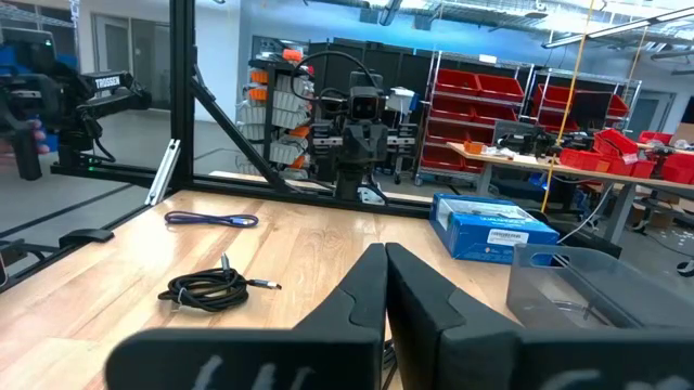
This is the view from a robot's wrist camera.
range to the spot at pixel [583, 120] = 3.29 m.
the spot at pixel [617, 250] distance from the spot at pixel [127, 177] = 3.34 m.
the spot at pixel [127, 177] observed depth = 0.75 m.
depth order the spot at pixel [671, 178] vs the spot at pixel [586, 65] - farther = The spot at pixel [586, 65].
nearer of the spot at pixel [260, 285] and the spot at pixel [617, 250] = The spot at pixel [260, 285].
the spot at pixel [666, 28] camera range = 4.32 m.
